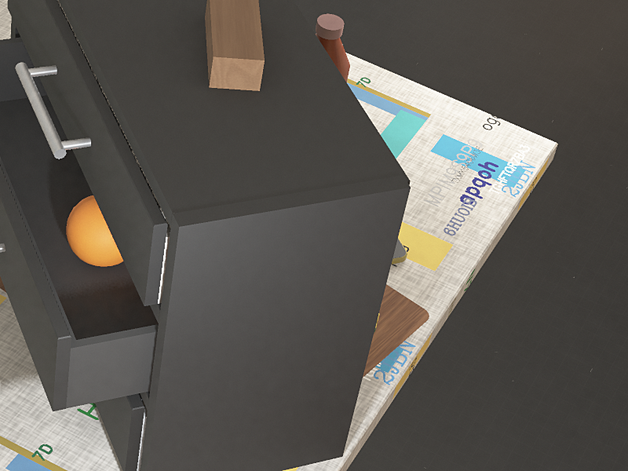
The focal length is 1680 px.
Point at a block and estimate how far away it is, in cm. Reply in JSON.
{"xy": [234, 44], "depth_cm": 146.0}
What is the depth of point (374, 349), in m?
1.756
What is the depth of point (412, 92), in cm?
209.0
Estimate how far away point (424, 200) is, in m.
1.943
